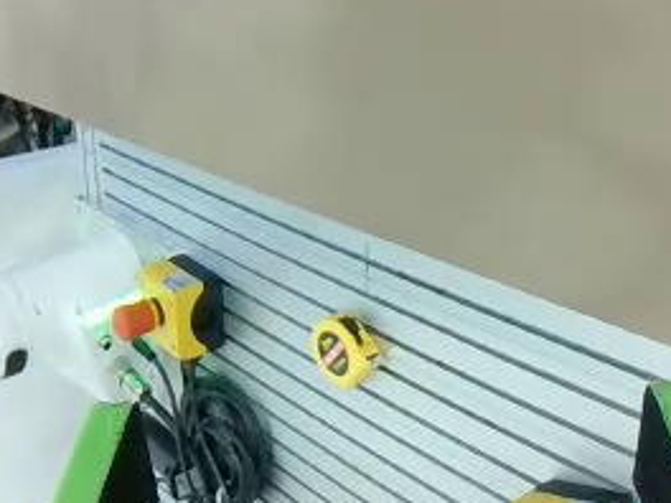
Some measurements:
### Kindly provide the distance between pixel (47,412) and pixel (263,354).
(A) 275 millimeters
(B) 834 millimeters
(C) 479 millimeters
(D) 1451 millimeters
D

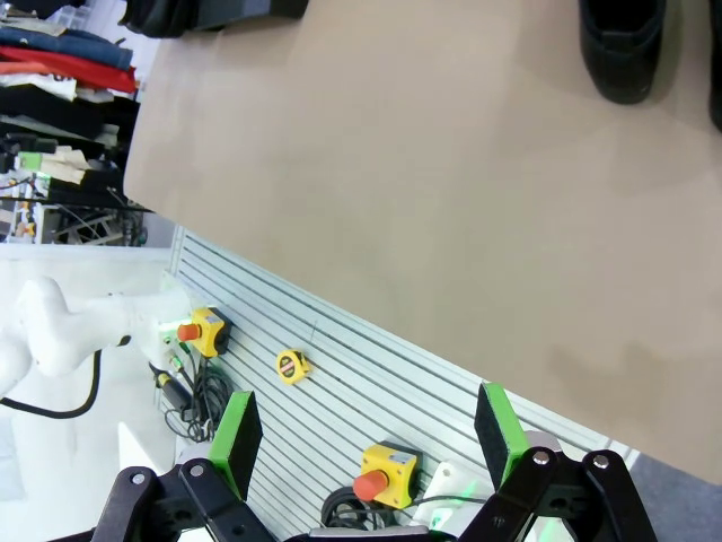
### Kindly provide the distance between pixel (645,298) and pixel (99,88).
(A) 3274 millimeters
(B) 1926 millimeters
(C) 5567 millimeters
B

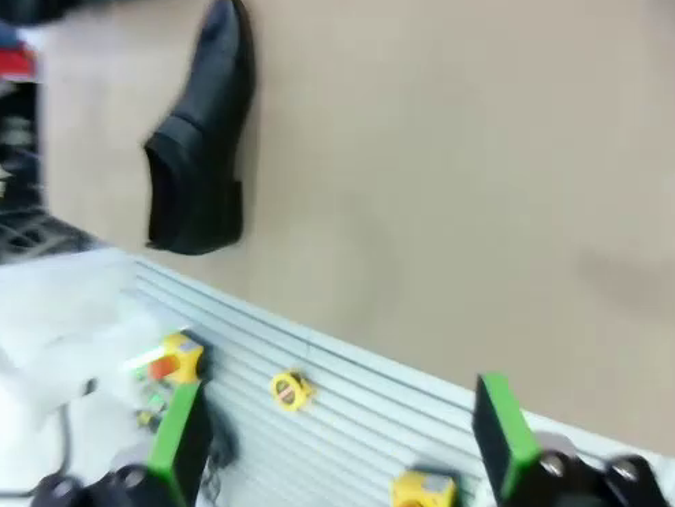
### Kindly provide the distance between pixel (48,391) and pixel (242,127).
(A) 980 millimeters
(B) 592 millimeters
B

